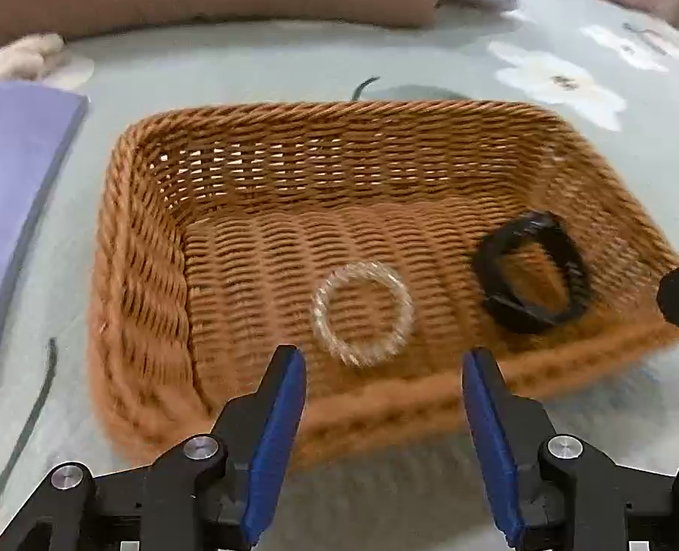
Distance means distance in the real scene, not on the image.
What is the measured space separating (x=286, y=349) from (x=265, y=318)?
0.359ft

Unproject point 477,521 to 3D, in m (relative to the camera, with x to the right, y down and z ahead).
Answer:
(0.059, 0.112, 0.184)

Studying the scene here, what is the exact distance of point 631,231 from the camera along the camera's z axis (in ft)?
0.784

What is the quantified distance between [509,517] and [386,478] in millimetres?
135

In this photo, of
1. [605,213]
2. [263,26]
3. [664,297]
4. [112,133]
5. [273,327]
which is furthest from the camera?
[263,26]

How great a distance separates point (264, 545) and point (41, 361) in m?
0.141

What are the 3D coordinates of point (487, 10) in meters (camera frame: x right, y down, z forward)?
(0.235, -0.432, 0.645)

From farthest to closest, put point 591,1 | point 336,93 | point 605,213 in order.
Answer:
1. point 591,1
2. point 336,93
3. point 605,213

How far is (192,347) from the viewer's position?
211 mm

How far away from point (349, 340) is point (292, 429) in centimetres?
12.2

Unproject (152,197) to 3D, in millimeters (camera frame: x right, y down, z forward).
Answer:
(-98, -38, 226)

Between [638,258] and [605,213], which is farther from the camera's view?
[605,213]

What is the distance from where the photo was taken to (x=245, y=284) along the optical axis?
0.235 metres

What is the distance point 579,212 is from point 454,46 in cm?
33.9

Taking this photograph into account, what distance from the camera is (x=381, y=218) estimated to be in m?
0.278

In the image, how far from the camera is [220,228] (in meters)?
0.258

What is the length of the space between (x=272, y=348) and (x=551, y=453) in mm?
157

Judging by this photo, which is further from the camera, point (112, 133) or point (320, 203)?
point (112, 133)

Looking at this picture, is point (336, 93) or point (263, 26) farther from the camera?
point (263, 26)

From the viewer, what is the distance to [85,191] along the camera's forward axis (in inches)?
10.98

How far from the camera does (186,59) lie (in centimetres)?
40.7

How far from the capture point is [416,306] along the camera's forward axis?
239 millimetres

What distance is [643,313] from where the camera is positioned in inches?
8.72
